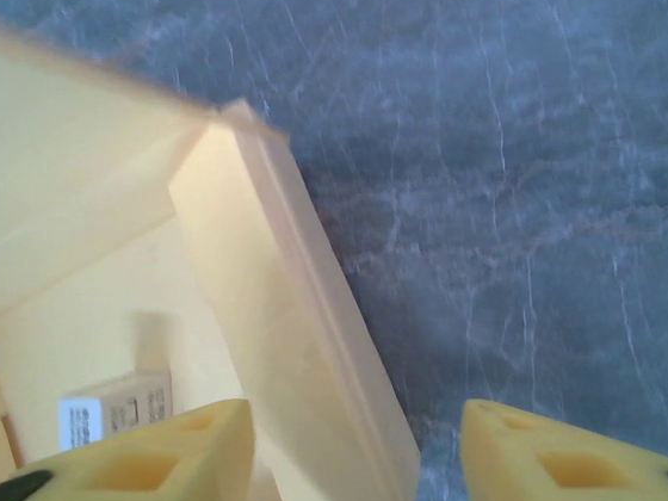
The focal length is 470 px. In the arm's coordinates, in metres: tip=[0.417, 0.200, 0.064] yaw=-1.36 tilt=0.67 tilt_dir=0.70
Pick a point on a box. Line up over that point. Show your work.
Box: pixel (106, 409)
Where the gripper would land: (378, 407)
Gap right in the image ~ -0.084 m
Gap up in the image ~ -0.007 m
Image right, in the arm's axes = (cos(yaw), sin(yaw)) = (cos(-1.36), sin(-1.36)) = (0.209, -0.978)
Image up, in the arm's axes = (-sin(yaw), cos(yaw)) = (0.978, 0.209)
Move = gap right * image right + gap up * image up = -0.084 * (0.209, -0.978) + (-0.007) * (0.978, 0.209) = (-0.024, 0.081) m
New position = tip + move = (0.417, 0.200) + (-0.024, 0.081) = (0.393, 0.281) m
Distance to move = sqrt((-0.024)**2 + 0.081**2) = 0.084 m
Lined up before the move (within 0.02 m)? 0.084 >= 0.02, so no
